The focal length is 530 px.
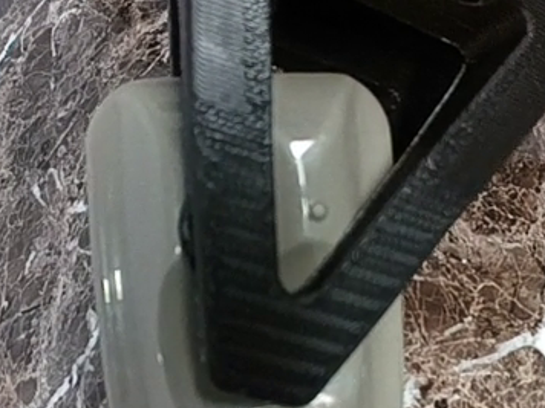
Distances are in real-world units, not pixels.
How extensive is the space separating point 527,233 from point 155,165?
19.6 cm

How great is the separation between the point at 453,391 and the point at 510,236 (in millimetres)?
74

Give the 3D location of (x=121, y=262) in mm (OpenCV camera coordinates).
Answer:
(-22, 8, 74)

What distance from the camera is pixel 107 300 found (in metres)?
0.074

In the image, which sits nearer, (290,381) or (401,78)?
(290,381)

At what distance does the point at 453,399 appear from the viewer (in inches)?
7.79

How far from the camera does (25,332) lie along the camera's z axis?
280 mm

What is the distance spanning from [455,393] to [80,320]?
0.197m

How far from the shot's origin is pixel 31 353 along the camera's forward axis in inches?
10.72

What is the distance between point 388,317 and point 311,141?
0.101ft

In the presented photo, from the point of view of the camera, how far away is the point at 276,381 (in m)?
0.066

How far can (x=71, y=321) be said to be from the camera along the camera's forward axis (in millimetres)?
273

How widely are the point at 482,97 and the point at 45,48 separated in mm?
419

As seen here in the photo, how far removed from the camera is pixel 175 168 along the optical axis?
2.95 inches

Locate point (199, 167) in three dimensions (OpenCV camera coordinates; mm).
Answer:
(-9, -4, 63)

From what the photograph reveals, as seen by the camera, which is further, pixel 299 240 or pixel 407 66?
pixel 407 66

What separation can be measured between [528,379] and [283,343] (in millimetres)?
172

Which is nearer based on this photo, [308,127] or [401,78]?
[308,127]

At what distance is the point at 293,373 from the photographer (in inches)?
2.60

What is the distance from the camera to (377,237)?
0.218ft

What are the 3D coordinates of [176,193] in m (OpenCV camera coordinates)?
(-0.014, -0.002, 0.074)
